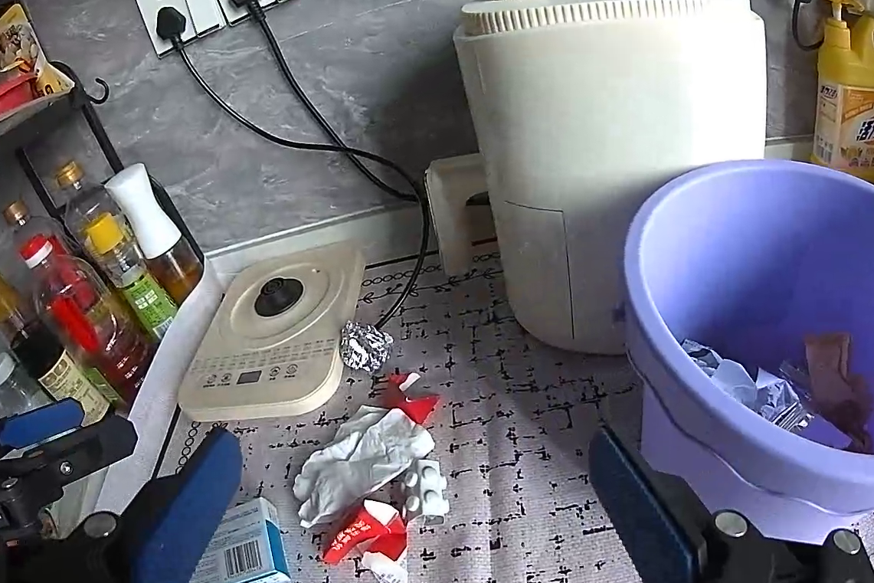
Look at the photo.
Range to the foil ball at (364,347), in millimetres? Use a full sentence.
In this image, the depth of the foil ball at (364,347) is roughly 382 millimetres.

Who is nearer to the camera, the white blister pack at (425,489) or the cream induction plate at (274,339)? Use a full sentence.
Measured from the camera, the closer of the white blister pack at (425,489) and the cream induction plate at (274,339) is the white blister pack.

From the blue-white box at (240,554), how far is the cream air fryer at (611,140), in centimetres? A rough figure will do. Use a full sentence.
In the real scene, the blue-white box at (240,554) and the cream air fryer at (611,140) are separated by 35 centimetres, point to point.

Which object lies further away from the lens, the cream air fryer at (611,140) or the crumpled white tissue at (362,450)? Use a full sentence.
When the cream air fryer at (611,140) and the crumpled white tissue at (362,450) are compared by camera distance, the farther is the crumpled white tissue.

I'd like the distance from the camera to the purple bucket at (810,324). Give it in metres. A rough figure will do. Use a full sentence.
In camera coordinates, the purple bucket at (810,324) has a depth of 0.22 metres.

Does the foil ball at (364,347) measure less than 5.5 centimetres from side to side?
Yes.

